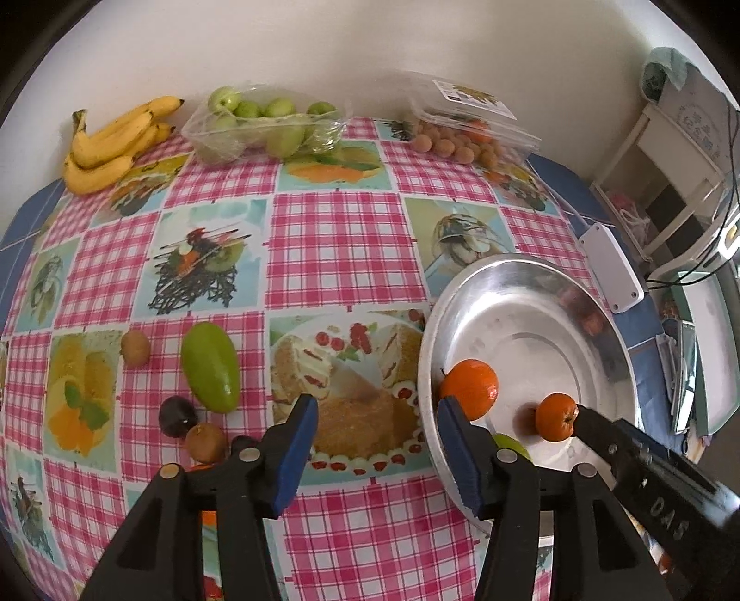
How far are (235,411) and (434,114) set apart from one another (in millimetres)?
328

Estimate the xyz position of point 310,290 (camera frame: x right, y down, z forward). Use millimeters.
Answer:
(-47, -25, 202)

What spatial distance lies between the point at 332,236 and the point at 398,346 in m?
0.107

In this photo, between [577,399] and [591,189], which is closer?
[577,399]

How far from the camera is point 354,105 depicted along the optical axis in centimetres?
31.5

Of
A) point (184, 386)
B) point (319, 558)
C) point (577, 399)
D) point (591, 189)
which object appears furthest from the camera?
point (591, 189)

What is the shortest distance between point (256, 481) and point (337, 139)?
301 mm

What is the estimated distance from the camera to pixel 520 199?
299 millimetres

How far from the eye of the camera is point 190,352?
0.451ft

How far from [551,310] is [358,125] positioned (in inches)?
13.10

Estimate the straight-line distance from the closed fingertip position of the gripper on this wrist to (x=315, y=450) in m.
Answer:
0.061

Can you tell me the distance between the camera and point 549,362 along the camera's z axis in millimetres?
213

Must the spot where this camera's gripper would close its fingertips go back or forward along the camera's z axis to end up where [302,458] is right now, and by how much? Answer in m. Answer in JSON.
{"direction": "back", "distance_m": 0.042}

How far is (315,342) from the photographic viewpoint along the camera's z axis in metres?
0.186

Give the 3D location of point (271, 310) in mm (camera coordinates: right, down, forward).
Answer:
(-72, -10, 189)

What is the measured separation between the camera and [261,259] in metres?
0.205

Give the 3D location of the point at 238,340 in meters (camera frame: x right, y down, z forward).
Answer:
(-0.092, 0.010, 0.177)

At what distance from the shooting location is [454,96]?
0.247m

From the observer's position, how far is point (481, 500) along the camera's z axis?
6.2 cm

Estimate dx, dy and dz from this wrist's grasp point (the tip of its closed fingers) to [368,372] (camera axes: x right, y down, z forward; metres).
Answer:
(-0.004, -0.004, 0.054)

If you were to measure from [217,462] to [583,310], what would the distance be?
1.044ft

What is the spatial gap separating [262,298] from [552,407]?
0.222 meters

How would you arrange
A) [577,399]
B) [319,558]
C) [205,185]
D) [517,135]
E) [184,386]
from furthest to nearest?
[517,135], [205,185], [577,399], [184,386], [319,558]

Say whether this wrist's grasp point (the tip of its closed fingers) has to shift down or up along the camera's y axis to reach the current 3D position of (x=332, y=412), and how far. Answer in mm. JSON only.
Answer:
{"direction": "down", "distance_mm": 19}

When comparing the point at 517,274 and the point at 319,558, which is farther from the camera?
the point at 517,274

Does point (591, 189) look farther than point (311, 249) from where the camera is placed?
Yes

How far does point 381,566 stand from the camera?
13.0 cm
